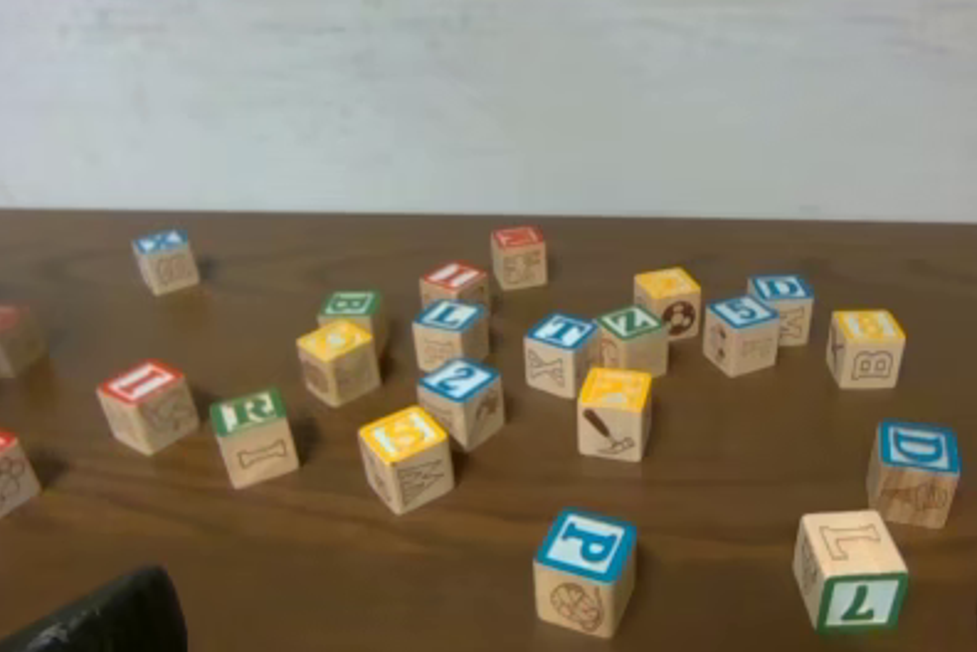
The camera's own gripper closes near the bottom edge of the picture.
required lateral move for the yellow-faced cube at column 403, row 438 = Left
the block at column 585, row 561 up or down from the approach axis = Down
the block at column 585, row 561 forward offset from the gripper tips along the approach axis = 15.5 centimetres
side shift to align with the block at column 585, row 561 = Right 0.3 centimetres
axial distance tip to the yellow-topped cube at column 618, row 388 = 25.7 centimetres
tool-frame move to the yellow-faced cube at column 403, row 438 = Left 7.5 centimetres, then down 10.9 centimetres, then forward 22.6 centimetres
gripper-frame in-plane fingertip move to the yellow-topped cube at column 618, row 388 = Right 1.8 centimetres, then down 10.1 centimetres
